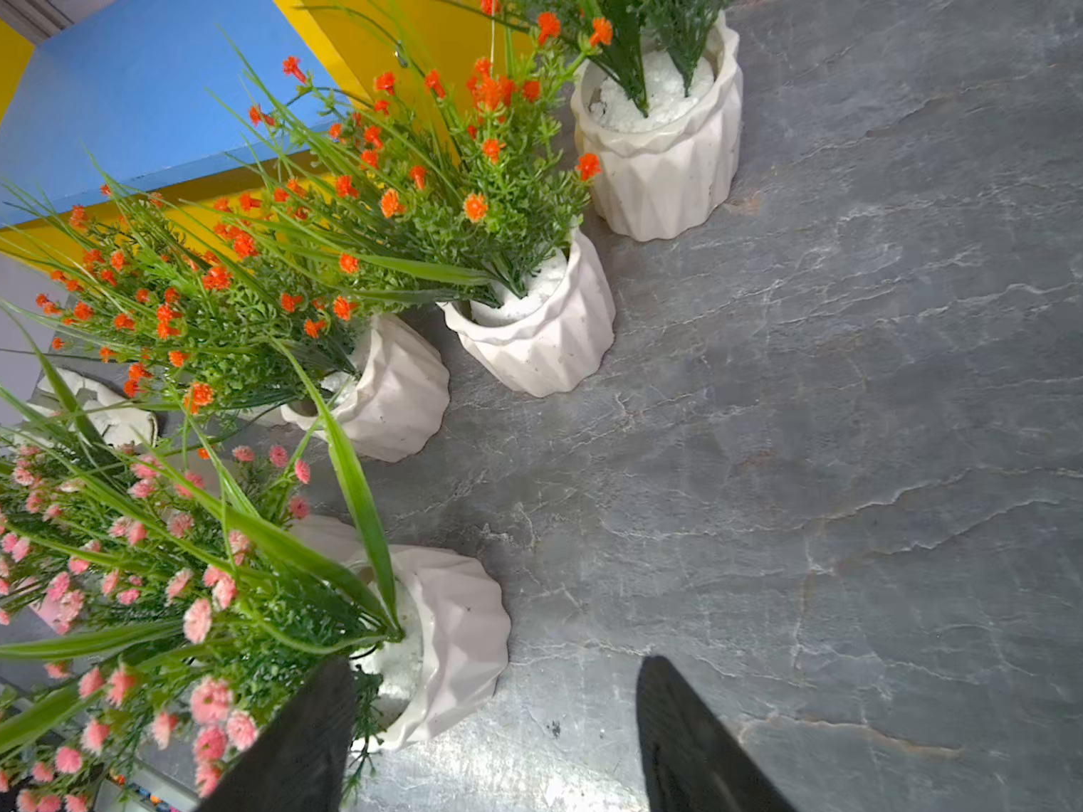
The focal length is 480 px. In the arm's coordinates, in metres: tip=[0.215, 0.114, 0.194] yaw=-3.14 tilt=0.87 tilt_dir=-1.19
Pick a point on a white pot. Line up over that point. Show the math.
White pot: pixel (540, 354)
Spot straight below the gripper: (629, 631)
Offset right in the picture: about -0.028 m
Offset up in the picture: about 0.131 m
Picture right, in the arm's axes = (cos(yaw), sin(yaw)) = (cos(-3.14), sin(-3.14)) = (-1.000, -0.002)
Picture up, in the arm's axes = (-sin(yaw), cos(yaw)) = (0.002, -1.000)
Move = offset right * picture right + offset up * picture up = -0.028 * (-1.000, -0.002) + 0.131 * (0.002, -1.000) = (0.028, -0.131) m
Target = tip + move = (0.215, 0.114) + (0.028, -0.131) = (0.243, -0.017) m
Distance to move = sqrt(0.028^2 + (-0.131)^2) = 0.134 m
Lined up before the move (within 0.02 m)? 0.134 >= 0.02, so no
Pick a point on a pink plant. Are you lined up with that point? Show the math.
Pink plant: pixel (213, 698)
Spot straight below the gripper: (629, 631)
Offset right in the picture: about -0.079 m
Offset up in the picture: about -0.008 m
Picture right, in the arm's axes = (cos(yaw), sin(yaw)) = (cos(-3.14), sin(-3.14)) = (-1.000, -0.002)
Picture up, in the arm's axes = (-sin(yaw), cos(yaw)) = (0.002, -1.000)
Move = offset right * picture right + offset up * picture up = -0.079 * (-1.000, -0.002) + (-0.008) * (0.002, -1.000) = (0.079, 0.008) m
Target = tip + move = (0.215, 0.114) + (0.079, 0.008) = (0.294, 0.122) m
Distance to move = sqrt(0.079^2 + 0.008^2) = 0.079 m
Lined up (within 0.02 m)? 0.079 >= 0.02, so no
